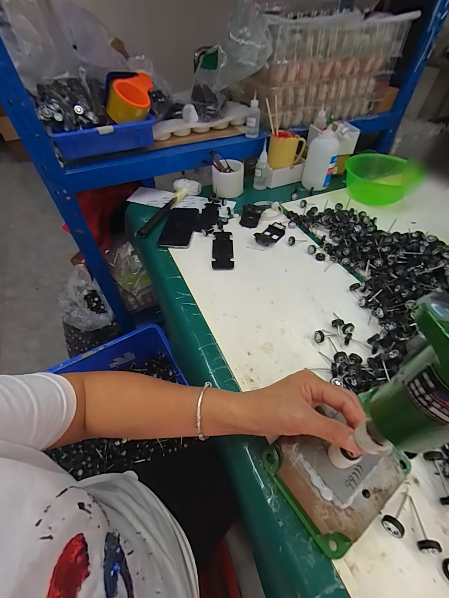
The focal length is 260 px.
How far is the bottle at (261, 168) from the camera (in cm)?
76.3
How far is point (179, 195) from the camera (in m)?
0.671
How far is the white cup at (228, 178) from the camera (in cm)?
74.4
